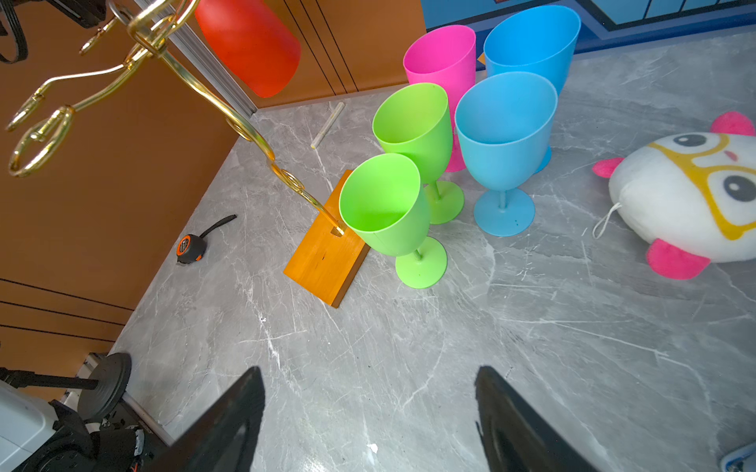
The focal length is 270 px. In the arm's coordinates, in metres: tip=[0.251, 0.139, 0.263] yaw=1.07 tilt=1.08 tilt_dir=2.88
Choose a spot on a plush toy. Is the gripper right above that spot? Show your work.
Plush toy: at (683, 184)
Going straight down, the gripper lands at: (460, 396)
Error right in the image ≈ 0.225 m
Error up in the image ≈ 0.143 m
Image right, in the arm's axes = (cos(yaw), sin(yaw)) = (cos(1.07), sin(1.07)) = (0.480, 0.877)
Image up, in the arm's axes = (-sin(yaw), cos(yaw)) = (-0.877, 0.480)
Move = error right × image right + error up × image up = 0.225 × (0.480, 0.877) + 0.143 × (-0.877, 0.480) = (-0.017, 0.266) m
Goal = tip + move = (0.251, 0.139) + (-0.017, 0.266) = (0.234, 0.405) m
Length of the move = √((-0.017)² + 0.266²) = 0.267 m
Lined up (within 0.02 m)? 0.267 ≥ 0.02, so no
